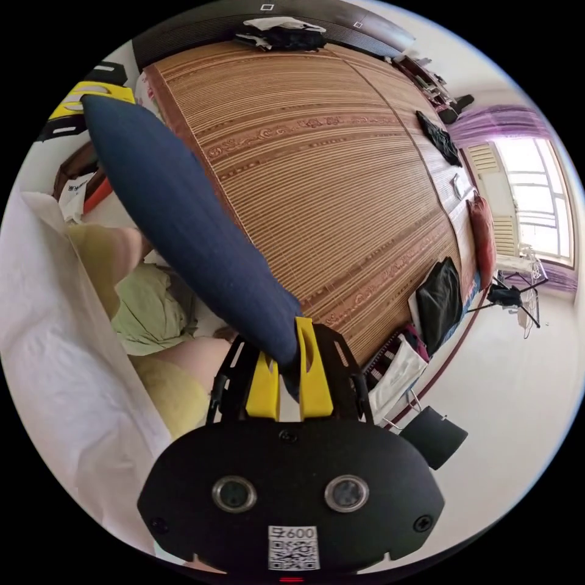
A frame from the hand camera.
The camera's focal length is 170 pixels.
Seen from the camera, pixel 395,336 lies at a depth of 62.7 cm.
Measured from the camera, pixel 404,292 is 64.3 cm away.
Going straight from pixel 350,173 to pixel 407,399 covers 266.5 cm.
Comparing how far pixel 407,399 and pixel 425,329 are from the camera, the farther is pixel 407,399.
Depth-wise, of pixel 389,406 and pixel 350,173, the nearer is pixel 350,173.
